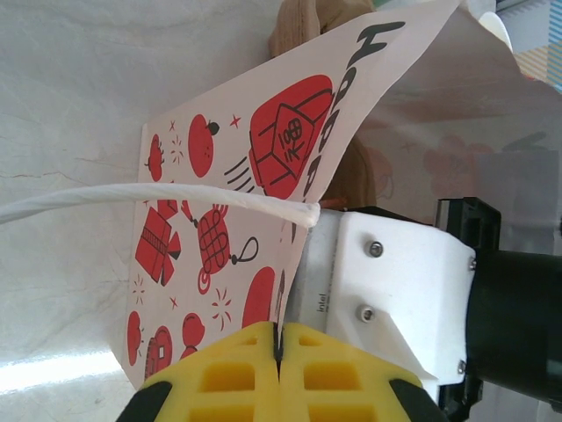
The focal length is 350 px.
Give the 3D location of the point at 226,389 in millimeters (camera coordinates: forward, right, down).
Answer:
(71, -10, 36)

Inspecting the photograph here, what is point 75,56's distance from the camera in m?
0.26

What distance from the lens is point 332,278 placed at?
0.354 feet

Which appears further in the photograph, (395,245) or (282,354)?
(395,245)

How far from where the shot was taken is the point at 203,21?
1.059 ft

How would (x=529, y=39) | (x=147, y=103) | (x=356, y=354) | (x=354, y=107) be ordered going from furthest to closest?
(x=529, y=39), (x=147, y=103), (x=354, y=107), (x=356, y=354)

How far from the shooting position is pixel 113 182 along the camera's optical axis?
28.0cm

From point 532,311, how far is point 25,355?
0.31 meters

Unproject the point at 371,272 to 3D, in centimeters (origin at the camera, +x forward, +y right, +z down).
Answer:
(10.9, 3.0, 1.9)

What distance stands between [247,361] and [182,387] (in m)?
0.01

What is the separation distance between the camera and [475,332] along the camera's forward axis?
0.433ft

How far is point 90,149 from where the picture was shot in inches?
10.60

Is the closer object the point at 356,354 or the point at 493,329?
the point at 356,354

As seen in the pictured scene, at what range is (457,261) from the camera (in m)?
0.13

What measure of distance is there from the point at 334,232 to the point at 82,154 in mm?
236

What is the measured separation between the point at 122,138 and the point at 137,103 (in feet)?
0.11

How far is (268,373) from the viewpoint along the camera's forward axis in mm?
65
